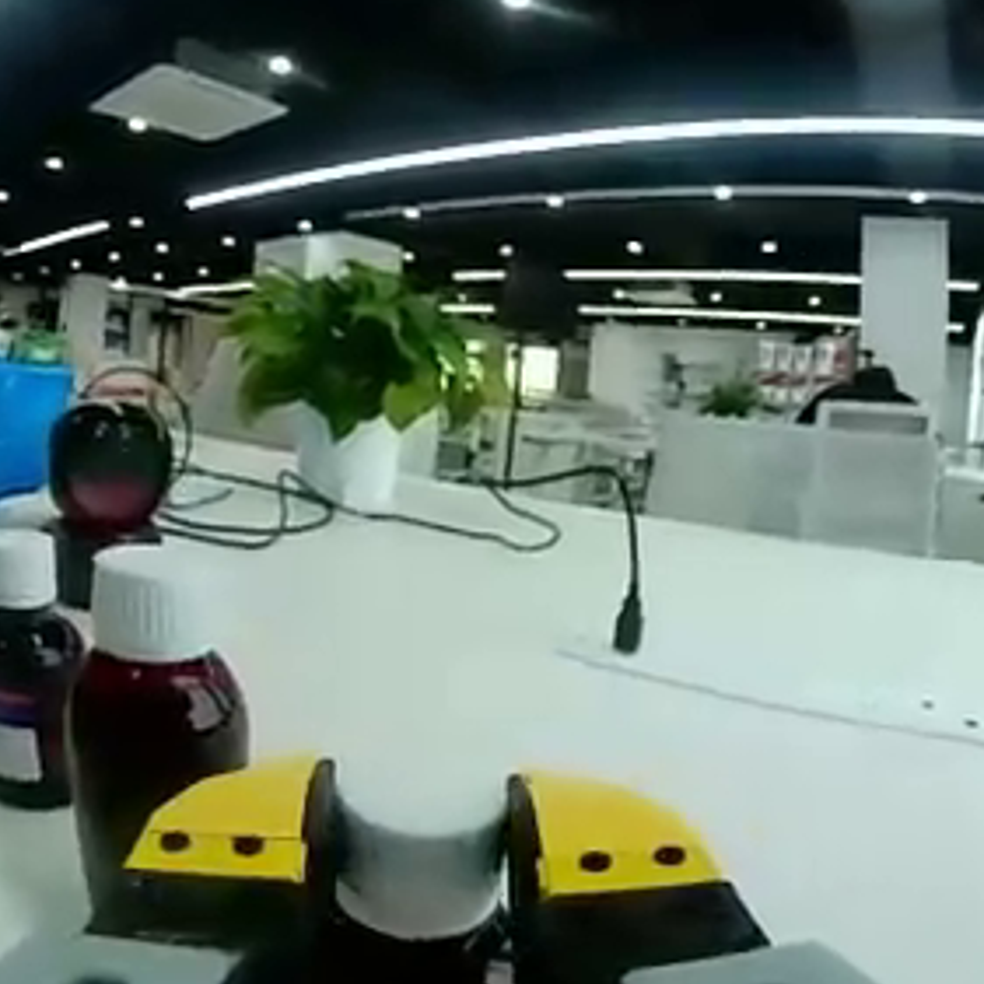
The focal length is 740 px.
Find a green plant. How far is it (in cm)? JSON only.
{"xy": [348, 341], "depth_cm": 87.0}
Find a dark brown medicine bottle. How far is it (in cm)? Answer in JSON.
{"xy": [159, 723], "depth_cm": 15.0}
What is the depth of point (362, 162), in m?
4.681
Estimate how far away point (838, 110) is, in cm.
338.1
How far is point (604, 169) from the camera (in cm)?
470.7
